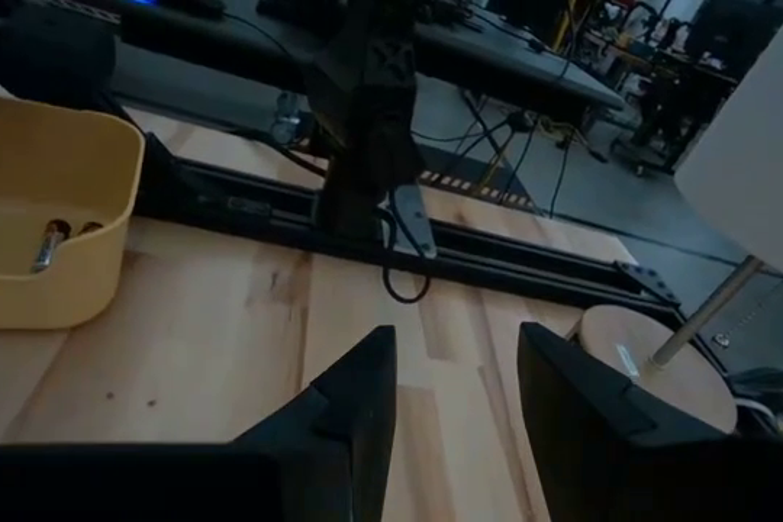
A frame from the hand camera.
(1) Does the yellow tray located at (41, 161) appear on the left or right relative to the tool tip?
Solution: left
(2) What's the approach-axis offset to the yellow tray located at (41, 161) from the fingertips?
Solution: about 23.7 centimeters
